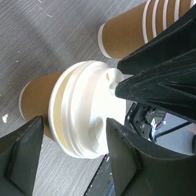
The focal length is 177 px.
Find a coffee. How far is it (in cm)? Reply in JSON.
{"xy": [84, 110], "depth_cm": 13.4}
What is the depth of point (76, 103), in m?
0.135
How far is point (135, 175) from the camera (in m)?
0.075
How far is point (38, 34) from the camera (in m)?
0.224
